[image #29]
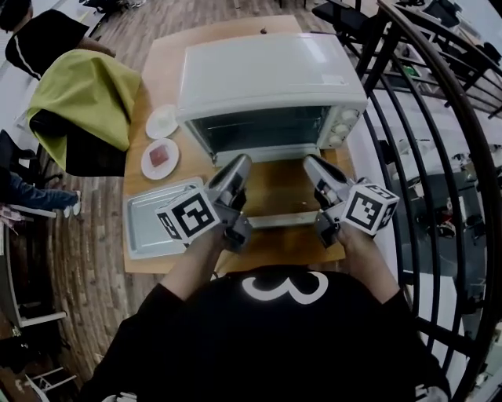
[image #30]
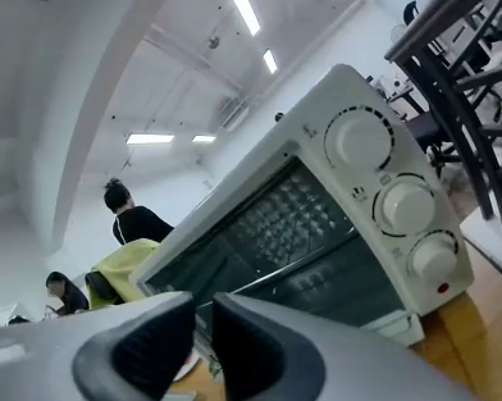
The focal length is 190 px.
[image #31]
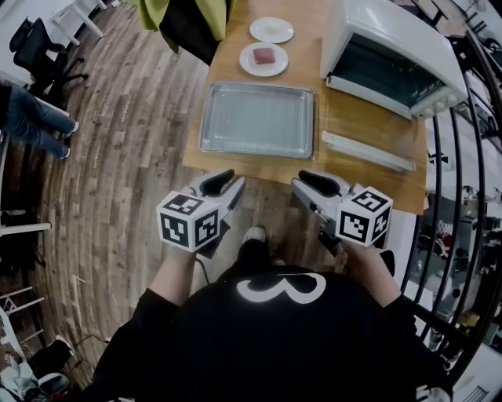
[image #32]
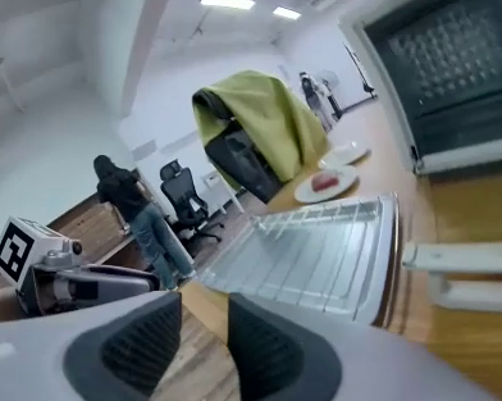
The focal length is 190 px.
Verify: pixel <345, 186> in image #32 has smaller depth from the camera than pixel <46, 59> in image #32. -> yes
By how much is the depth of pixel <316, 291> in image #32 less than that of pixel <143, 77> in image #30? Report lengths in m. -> 2.17 m
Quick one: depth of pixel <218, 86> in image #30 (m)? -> around 4.11 m
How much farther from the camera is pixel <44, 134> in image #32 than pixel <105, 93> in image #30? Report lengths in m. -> 0.52 m
